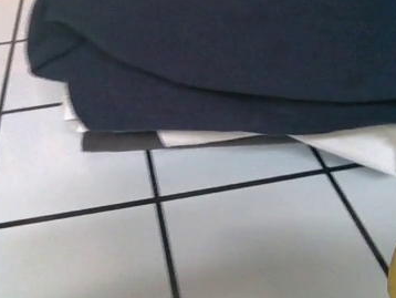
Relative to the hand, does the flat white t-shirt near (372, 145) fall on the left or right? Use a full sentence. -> The lateral correction needed for the flat white t-shirt near (372, 145) is to the right.
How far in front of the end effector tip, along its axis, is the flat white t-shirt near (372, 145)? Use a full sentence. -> The fingertips would come level with the flat white t-shirt near (372, 145) after a forward move of 122 mm.
